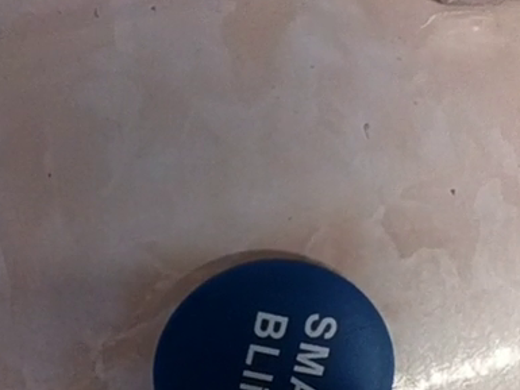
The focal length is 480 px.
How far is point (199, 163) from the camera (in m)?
0.092
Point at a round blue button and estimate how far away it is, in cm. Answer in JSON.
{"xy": [276, 356], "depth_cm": 9.1}
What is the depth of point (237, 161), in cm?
9.2
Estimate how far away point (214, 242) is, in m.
0.093
